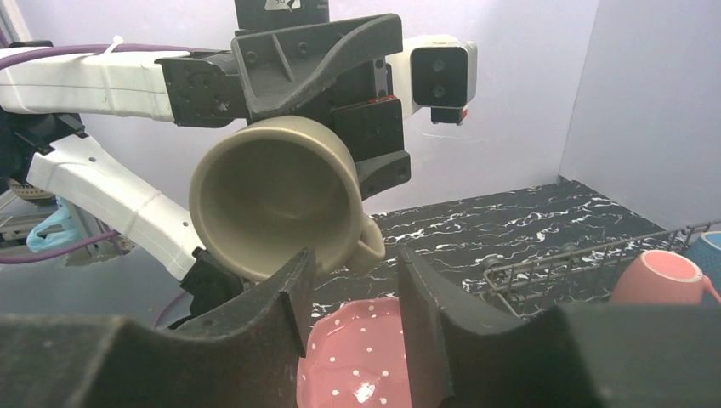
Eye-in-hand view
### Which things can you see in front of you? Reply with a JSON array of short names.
["robot arm", "beige mug", "pink plate with white dots", "pink mug", "blue mug", "wire rack", "black marbled surface", "purple cable", "white wall", "gripper fingers"]

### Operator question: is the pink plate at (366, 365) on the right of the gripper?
yes

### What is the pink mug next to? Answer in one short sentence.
The pink mug is next to a blue mug.

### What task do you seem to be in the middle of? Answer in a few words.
Handling dishes at a rack

